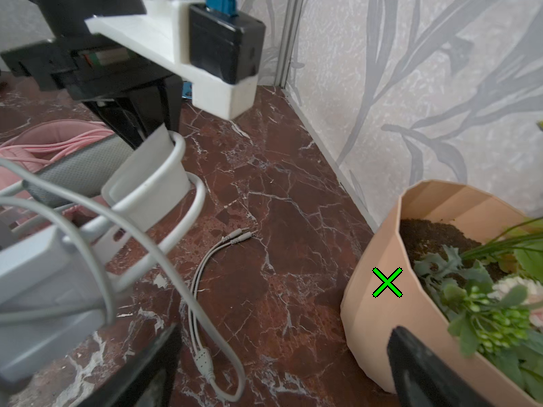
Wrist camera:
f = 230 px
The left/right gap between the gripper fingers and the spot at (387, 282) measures 9.5 cm to the right.
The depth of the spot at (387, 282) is 20.0 cm.
